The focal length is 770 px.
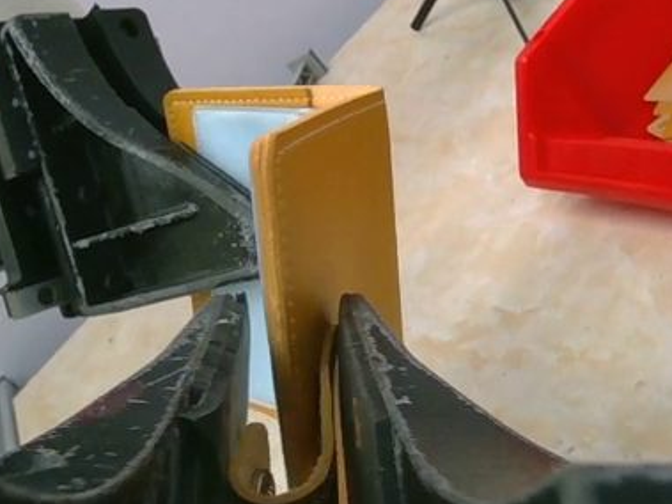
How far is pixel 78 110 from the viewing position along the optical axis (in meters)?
0.231

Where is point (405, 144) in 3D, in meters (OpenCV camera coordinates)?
(0.052, -0.081, 0.579)

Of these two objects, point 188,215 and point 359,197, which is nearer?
point 359,197

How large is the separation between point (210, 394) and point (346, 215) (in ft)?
0.195

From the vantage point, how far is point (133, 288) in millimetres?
246

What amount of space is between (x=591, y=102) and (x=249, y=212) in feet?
0.858

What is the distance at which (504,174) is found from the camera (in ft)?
1.550

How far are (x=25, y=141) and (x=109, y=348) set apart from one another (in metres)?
0.468

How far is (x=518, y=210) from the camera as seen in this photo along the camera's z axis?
442mm

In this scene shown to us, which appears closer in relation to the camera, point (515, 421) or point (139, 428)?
point (139, 428)

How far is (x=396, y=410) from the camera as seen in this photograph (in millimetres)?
90

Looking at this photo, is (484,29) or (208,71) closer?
(484,29)

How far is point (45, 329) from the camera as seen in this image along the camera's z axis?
805 millimetres

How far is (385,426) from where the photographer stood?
8.8cm

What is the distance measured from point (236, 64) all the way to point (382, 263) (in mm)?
686

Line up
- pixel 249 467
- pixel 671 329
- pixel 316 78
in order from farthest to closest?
pixel 316 78 → pixel 671 329 → pixel 249 467

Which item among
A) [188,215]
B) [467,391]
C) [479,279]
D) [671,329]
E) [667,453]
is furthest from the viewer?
[479,279]

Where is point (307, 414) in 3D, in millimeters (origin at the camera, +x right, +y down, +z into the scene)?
(-5, 28, 133)

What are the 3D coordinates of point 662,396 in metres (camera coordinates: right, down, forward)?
(0.128, 0.056, 0.309)

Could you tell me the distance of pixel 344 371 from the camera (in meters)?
0.123

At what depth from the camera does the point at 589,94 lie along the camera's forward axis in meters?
0.408

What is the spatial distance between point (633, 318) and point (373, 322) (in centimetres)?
25.2

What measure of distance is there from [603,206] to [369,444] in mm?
330
